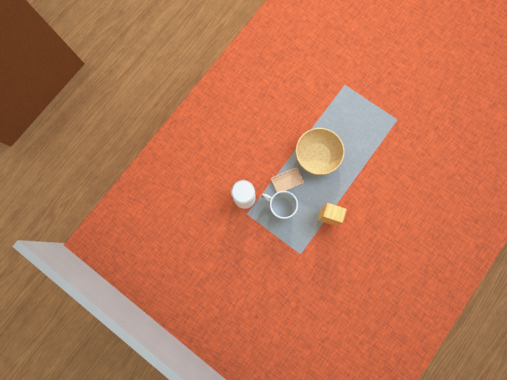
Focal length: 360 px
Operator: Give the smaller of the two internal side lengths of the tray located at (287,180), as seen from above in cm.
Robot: About 5cm
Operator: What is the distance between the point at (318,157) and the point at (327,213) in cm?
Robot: About 21cm
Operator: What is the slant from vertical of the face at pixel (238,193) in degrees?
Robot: About 89 degrees
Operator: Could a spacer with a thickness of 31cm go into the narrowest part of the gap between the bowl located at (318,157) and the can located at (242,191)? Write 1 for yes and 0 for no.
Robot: 0
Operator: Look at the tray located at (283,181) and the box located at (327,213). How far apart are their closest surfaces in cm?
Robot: About 9cm
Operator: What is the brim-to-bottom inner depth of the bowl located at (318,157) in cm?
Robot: About 6cm
